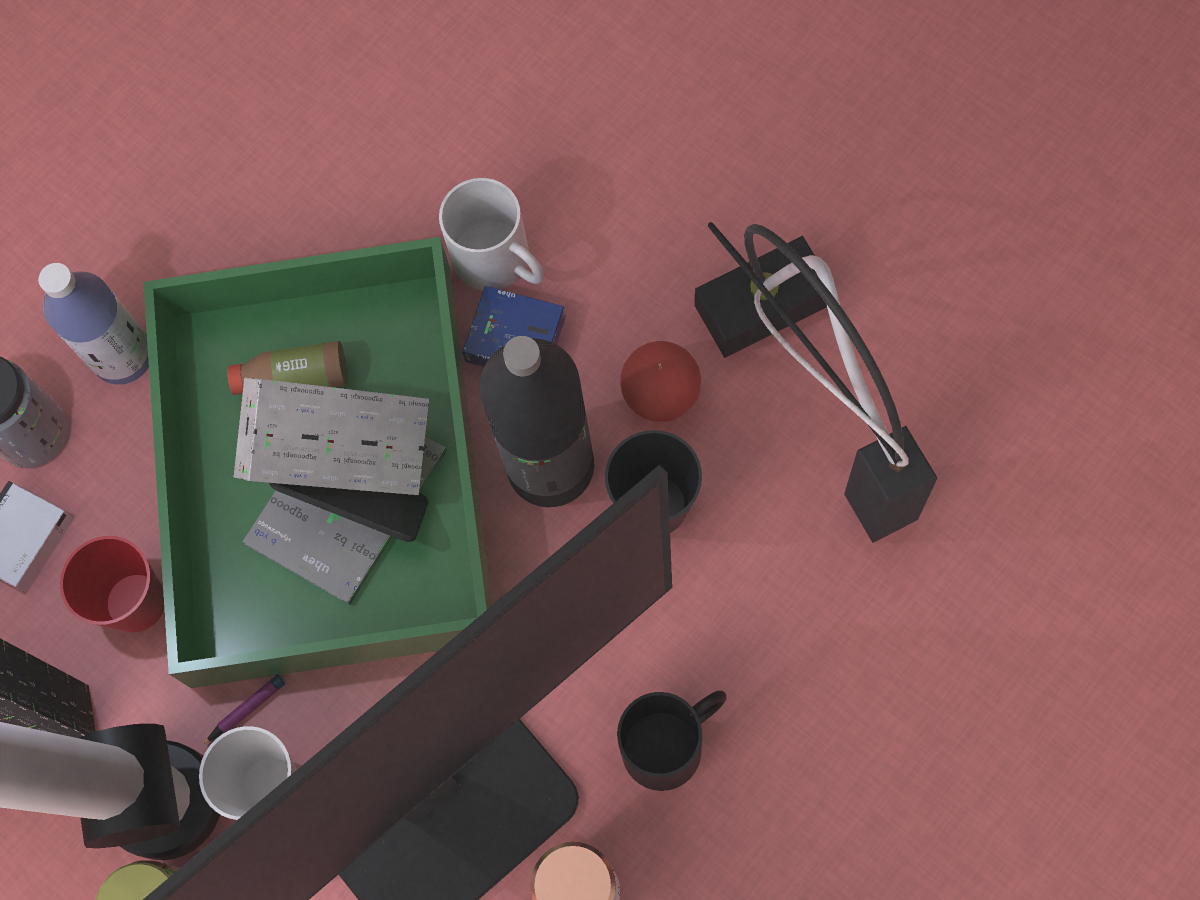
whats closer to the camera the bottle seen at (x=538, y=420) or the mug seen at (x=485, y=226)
bottle
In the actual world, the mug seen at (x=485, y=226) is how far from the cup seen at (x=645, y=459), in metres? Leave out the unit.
0.32
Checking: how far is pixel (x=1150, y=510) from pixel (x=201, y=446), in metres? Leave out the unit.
0.94
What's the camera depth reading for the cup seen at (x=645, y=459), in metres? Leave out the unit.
1.67
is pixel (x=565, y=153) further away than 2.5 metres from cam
no
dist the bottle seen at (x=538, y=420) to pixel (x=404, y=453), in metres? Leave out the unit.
0.22
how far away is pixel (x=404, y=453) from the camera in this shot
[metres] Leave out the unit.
1.65
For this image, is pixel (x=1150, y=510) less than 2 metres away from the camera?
yes
